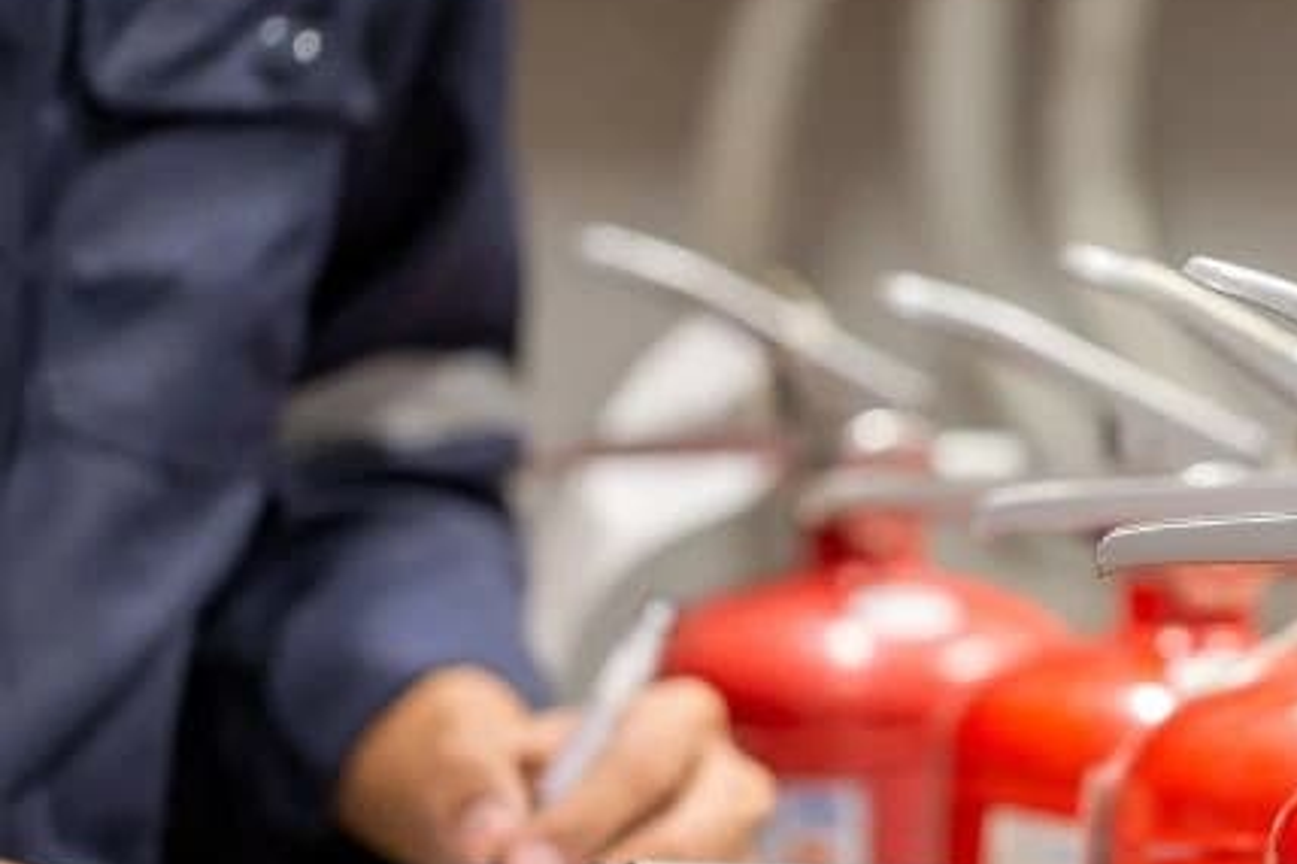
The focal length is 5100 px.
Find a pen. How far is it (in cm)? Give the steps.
Position in the image: (610, 698)
Edges: (543, 804), (668, 601)
Apparent size = √((668 - 543)² + (804 - 601)²) = 238 px
Physical size ≈ 7.3 cm
Distance from the camera = focal length · physical size / apparent size = 5100 · 7.3 / 238 = 156.4 cm
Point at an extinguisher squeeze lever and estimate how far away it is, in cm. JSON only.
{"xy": [1292, 374], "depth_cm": 137.7}
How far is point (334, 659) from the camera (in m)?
1.692
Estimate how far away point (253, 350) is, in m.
1.700
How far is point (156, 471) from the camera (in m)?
1.665
